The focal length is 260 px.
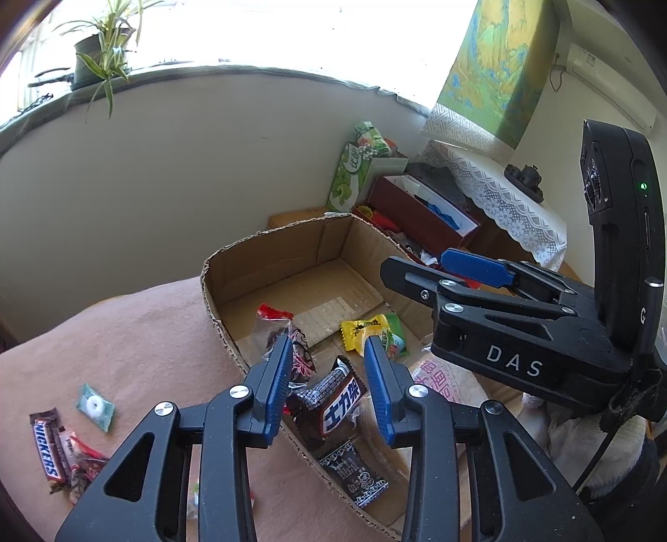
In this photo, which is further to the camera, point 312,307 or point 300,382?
point 312,307

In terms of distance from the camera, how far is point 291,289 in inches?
10.10

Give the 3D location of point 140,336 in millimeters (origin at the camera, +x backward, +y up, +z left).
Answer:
(-178, -52, 166)

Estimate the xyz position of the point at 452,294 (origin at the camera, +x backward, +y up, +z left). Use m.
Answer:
(-0.096, -0.007, -0.050)

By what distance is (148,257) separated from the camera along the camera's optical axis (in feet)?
1.834

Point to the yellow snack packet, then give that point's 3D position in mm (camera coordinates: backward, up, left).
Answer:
(363, 329), at (-225, -47, -31)

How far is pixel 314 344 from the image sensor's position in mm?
216

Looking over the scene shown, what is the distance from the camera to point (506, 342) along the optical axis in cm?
6.7

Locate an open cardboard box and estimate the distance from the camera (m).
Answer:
[288, 267], 0.256 m

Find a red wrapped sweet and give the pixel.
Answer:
(81,459)

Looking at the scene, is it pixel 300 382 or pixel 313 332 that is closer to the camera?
pixel 300 382

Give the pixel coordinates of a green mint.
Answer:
(96, 406)

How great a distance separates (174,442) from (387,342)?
185 millimetres

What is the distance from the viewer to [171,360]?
176 millimetres

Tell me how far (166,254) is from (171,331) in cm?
51.7

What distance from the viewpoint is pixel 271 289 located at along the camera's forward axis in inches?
9.82

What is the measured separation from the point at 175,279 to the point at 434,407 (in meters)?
0.779

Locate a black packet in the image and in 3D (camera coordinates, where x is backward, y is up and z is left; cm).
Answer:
(354, 471), at (-13.9, -13.4, -1.8)

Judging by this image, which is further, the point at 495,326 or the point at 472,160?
the point at 472,160

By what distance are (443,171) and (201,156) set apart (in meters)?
0.883

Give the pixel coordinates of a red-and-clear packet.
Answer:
(272,324)

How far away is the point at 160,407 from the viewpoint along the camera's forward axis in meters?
0.064

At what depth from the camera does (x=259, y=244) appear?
21.2cm
